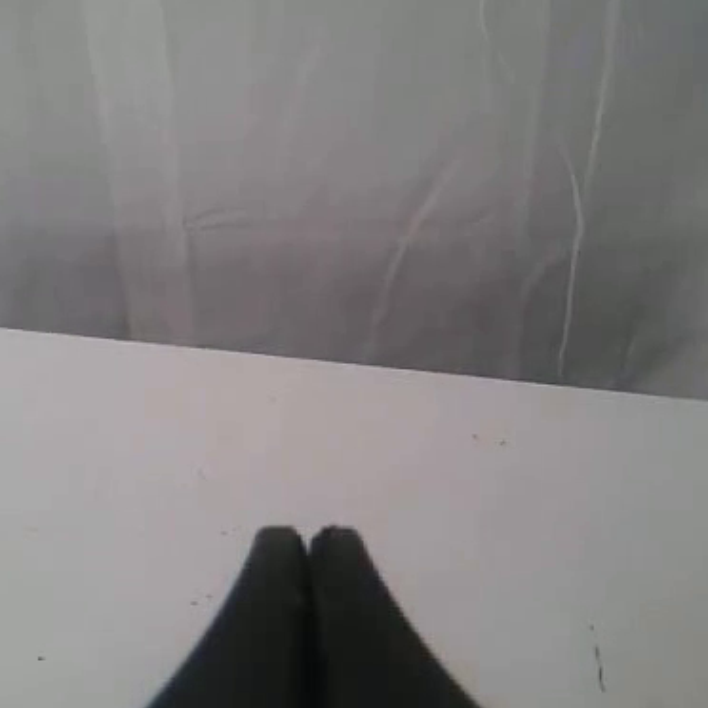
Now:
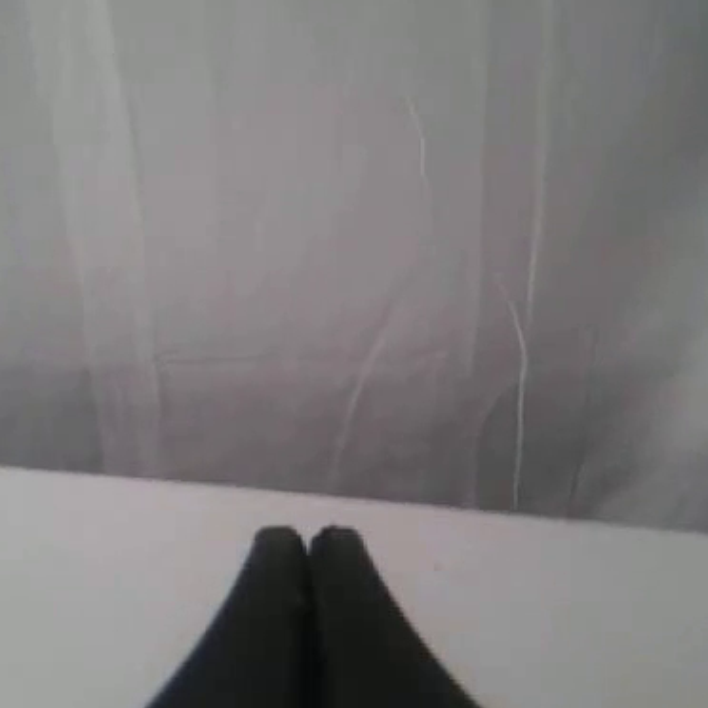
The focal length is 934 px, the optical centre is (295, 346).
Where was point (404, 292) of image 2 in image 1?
[451, 150]
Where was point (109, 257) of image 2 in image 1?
[134, 110]
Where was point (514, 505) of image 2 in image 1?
[558, 377]
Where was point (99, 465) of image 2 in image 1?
[129, 330]
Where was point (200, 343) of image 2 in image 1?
[232, 204]
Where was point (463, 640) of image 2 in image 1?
[503, 515]
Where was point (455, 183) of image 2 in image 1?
[513, 27]
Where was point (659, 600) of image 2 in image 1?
out of view
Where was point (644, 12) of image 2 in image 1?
out of view
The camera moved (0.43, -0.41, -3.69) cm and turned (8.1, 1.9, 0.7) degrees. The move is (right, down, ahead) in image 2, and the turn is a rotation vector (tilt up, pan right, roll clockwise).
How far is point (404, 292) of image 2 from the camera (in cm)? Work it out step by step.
In image 1: (451, 150)
Lens distortion: small
Corrected for the turn = (451, 150) rotated by (-8.1, -1.9, -0.7) degrees = (415, 284)
Disparity in x = 415 − 404 = 11 px
Pixels from centre = 415 − 295 = 120 px
Depth = (focal length × move right − pixels from centre × move ahead) ÷ disparity = (934 × 0.43 − 120 × (-3.69)) ÷ 11 = (401.62 − (-442.8)) ÷ 11 = 844.42 ÷ 11 = 76.8 cm
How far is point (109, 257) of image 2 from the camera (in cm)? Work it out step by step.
In image 1: (134, 110)
Lens distortion: small
Corrected for the turn = (134, 110) rotated by (-8.1, -1.9, -0.7) degrees = (104, 248)
Disparity in y = 248 − 257 = -9 px, too small to triangulate
Estimated depth ≈ 80.8 cm
